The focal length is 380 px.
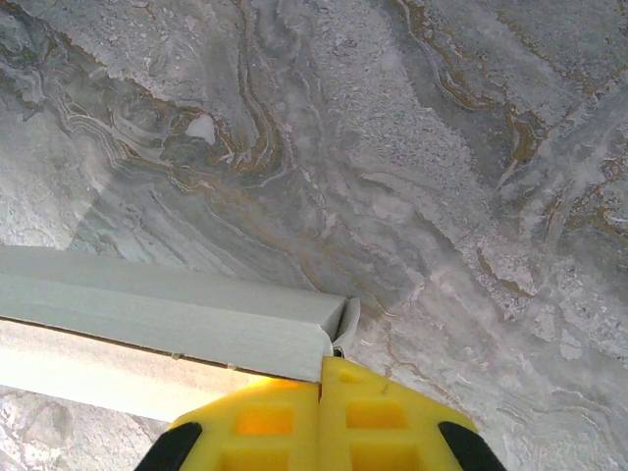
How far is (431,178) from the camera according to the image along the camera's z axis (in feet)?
0.752

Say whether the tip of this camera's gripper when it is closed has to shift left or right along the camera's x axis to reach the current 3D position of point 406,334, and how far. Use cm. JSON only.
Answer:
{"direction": "right", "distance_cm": 5.2}

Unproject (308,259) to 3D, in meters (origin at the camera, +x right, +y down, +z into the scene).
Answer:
(-0.004, 0.014, 0.235)

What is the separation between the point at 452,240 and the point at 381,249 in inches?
1.65

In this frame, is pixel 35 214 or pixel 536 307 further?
pixel 35 214

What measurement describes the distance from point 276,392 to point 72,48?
0.304 meters

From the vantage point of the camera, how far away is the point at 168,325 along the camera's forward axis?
11.0 cm

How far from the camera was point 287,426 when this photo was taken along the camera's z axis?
71 millimetres

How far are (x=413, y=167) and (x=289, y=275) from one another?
100 millimetres

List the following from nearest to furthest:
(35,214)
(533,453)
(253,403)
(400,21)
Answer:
(253,403), (533,453), (400,21), (35,214)

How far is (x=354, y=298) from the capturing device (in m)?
0.228

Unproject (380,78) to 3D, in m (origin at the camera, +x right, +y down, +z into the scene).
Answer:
(0.040, -0.098, 0.238)

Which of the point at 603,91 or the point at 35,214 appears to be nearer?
the point at 603,91

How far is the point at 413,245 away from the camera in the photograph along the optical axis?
228 millimetres

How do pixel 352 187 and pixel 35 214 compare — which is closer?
pixel 352 187

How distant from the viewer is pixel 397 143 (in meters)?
0.233

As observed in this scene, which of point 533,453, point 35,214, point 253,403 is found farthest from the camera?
point 35,214

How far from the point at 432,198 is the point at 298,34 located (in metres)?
0.136

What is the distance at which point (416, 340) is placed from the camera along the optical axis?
0.732ft

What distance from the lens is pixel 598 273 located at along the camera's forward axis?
8.36 inches

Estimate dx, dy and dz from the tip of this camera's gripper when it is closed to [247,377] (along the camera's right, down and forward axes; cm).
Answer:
(-1.8, -0.1, 0.1)

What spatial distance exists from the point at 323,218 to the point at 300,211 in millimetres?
15

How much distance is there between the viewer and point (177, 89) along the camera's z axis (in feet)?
0.841

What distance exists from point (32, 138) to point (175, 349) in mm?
252

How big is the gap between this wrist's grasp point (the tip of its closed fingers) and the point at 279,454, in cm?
3.5

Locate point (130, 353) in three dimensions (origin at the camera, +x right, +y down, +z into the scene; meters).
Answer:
(-0.052, 0.033, 0.107)

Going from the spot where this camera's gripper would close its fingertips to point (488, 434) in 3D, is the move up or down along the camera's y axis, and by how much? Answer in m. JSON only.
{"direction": "down", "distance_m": 0.076}
